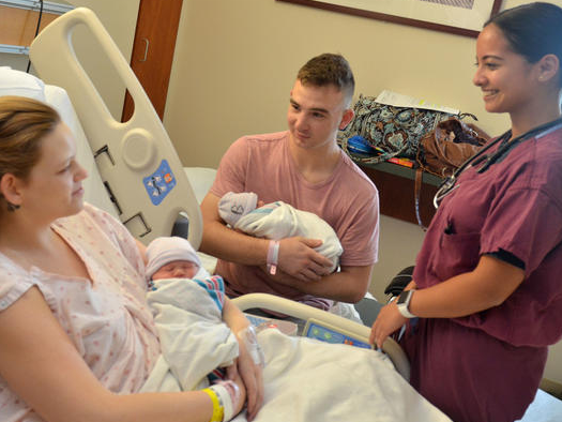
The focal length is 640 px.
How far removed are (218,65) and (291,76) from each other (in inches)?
21.3

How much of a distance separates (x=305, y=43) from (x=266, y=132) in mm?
621

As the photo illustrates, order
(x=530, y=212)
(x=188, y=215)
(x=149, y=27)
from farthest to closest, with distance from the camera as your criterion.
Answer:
(x=149, y=27), (x=188, y=215), (x=530, y=212)

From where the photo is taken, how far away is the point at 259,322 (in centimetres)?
196

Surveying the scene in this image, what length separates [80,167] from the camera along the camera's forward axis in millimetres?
1312

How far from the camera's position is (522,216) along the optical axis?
1.47 m

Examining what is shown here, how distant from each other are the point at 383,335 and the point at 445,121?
2077 mm

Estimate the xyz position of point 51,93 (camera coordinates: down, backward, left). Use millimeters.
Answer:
(-368, -2013, 720)

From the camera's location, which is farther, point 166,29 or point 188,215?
point 166,29

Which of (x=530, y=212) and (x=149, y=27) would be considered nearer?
(x=530, y=212)

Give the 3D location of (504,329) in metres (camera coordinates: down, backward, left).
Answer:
(0.29, -1.60, -0.55)

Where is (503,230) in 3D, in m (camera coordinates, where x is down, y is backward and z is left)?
(0.05, -1.50, -0.52)

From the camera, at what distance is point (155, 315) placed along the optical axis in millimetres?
1512

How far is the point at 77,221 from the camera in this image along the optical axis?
153cm

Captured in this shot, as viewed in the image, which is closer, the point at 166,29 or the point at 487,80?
the point at 487,80

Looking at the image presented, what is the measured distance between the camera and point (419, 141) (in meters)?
3.58

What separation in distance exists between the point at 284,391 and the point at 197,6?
343cm

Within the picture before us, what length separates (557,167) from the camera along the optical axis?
1.50 m

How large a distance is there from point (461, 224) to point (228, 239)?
78cm

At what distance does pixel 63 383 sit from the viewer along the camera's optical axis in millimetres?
1112

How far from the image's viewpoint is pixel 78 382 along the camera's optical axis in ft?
3.70

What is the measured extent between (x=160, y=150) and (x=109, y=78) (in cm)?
201

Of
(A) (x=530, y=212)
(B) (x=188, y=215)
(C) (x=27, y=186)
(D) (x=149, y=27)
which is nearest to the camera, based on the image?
(C) (x=27, y=186)
